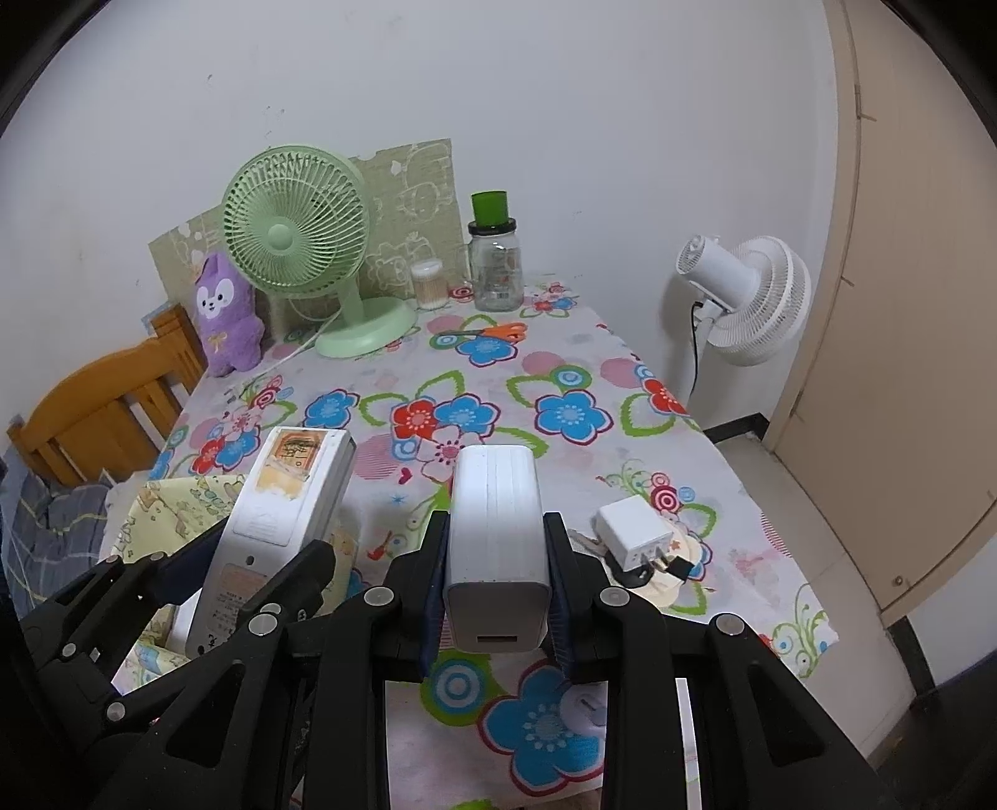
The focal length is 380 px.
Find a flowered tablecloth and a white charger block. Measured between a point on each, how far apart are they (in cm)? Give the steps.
Flowered tablecloth: at (562, 374), depth ≈ 44.8 cm
White charger block: at (495, 537), depth ≈ 10.0 cm
Gap in the image plane ≈ 12.1 cm
Depth gap = 44.8 − 10.0 = 34.8 cm
Distance = √(gap in the image plane² + depth gap²) = √(12.1² + 34.8²) = 36.8 cm
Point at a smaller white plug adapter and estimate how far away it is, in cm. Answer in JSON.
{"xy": [634, 531], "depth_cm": 24.4}
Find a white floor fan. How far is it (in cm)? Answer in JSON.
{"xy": [748, 300], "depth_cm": 59.2}
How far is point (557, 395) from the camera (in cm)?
42.1
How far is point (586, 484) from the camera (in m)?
0.33
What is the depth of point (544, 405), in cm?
41.1
